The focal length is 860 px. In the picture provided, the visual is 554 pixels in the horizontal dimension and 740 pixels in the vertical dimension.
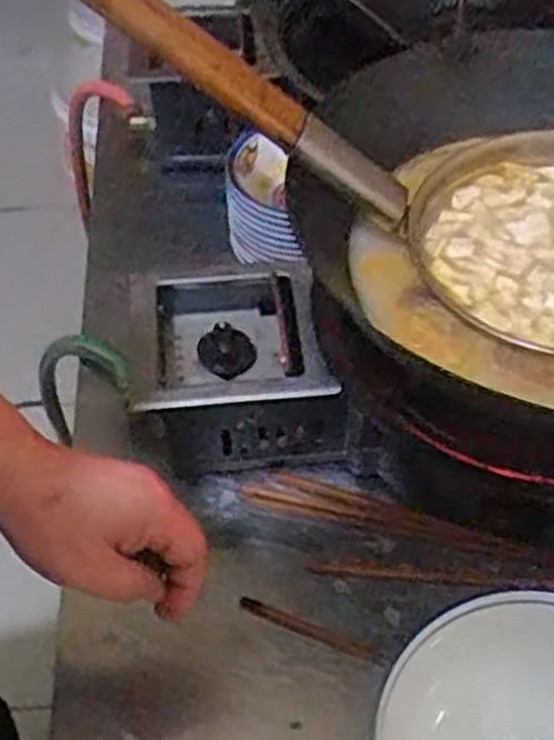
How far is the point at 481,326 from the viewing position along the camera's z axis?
0.571 metres

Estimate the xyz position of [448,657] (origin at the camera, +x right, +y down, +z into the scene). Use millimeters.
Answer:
(105, 176, 516)

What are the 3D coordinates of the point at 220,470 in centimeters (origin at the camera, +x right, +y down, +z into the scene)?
(-4.5, 8.0, 68.8)

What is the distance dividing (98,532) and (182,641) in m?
0.174

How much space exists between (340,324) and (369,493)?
0.467 feet

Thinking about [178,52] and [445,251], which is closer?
[178,52]

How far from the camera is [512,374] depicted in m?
0.566

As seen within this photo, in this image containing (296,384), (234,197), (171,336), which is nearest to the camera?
(296,384)

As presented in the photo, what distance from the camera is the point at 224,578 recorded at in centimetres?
63.2

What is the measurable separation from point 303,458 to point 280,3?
554 mm

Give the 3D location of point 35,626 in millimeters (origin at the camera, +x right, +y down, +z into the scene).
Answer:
(-367, 392, 1316)

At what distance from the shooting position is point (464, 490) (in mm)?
648

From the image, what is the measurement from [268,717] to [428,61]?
0.652 metres

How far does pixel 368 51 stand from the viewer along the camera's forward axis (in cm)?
94.6

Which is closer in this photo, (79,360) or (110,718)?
(110,718)

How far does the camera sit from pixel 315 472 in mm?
684

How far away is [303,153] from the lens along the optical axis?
60.2 cm

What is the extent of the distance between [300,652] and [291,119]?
366 millimetres

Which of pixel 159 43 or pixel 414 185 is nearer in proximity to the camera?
pixel 159 43

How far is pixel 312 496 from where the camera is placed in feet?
2.227

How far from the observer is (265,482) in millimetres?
686

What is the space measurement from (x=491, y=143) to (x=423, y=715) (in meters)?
0.432

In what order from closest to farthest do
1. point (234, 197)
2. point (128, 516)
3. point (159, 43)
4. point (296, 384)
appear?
point (128, 516) → point (159, 43) → point (296, 384) → point (234, 197)
